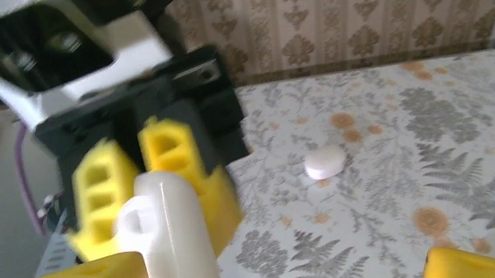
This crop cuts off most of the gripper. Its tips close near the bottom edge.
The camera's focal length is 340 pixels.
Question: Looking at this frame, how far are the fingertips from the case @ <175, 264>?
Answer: 3 centimetres

